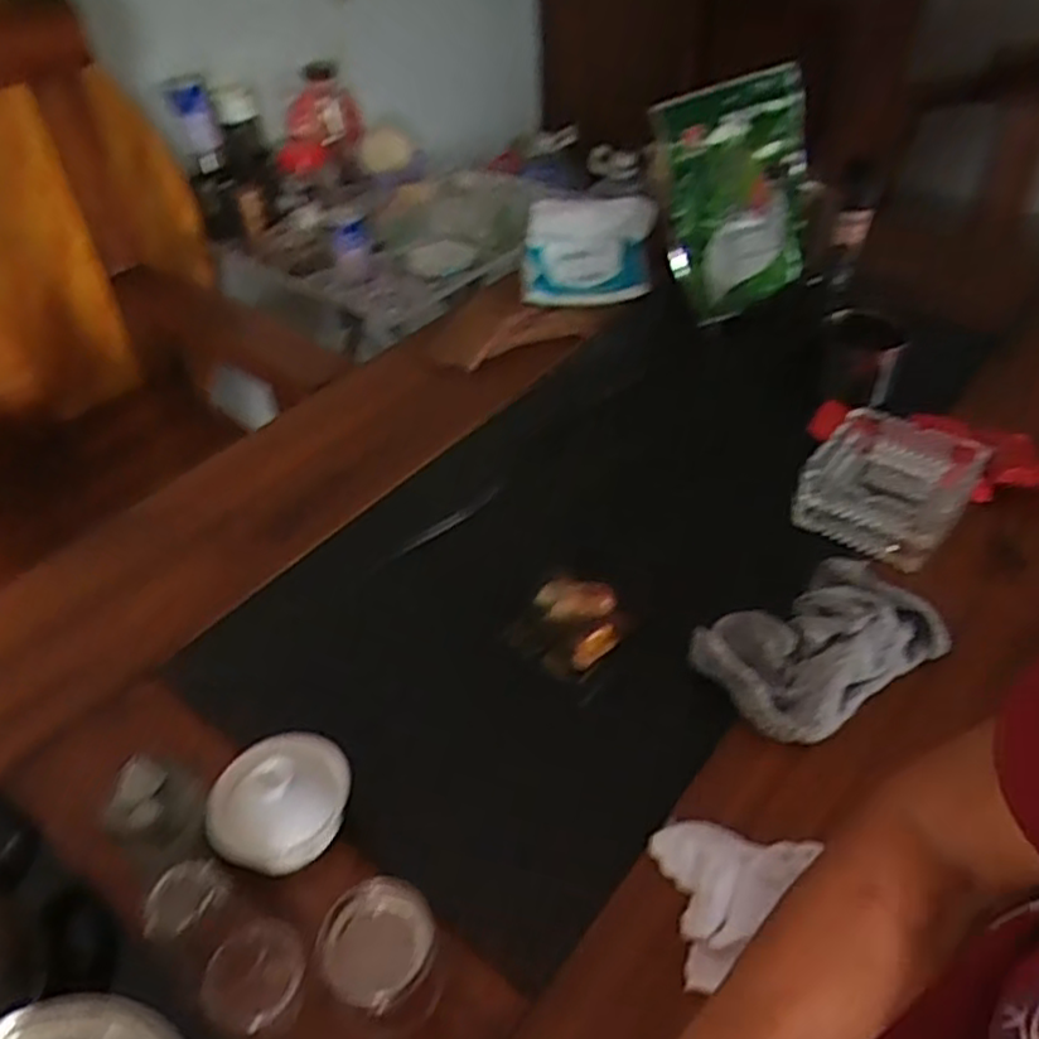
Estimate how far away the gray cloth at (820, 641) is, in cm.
64.5
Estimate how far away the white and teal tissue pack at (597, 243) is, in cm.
105.0
